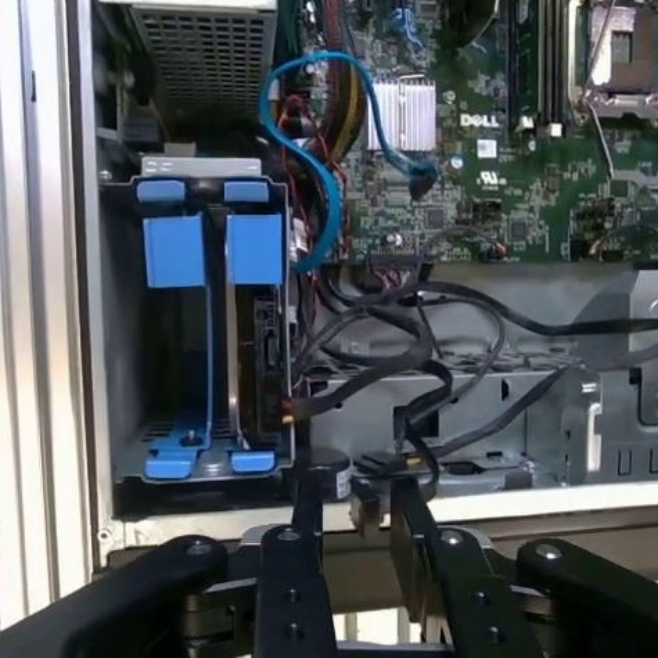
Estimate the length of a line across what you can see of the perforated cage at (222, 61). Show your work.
True span ≈ 4.8 cm
Endpoints: (157, 60), (270, 62)
Span in pixels = √((270 − 157)² + (62 − 60)²) = 113 px
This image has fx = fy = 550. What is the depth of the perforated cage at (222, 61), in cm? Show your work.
Depth = focal length × true span ÷ span in pixels = 550 × 4.8 ÷ 113 = 23.4 cm
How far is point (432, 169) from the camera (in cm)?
25.9
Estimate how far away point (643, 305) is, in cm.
29.3
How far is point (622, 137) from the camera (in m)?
0.372
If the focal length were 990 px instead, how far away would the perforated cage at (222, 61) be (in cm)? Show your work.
Depth = focal length × true span ÷ span in pixels = 990 × 4.8 ÷ 113 = 42.1 cm
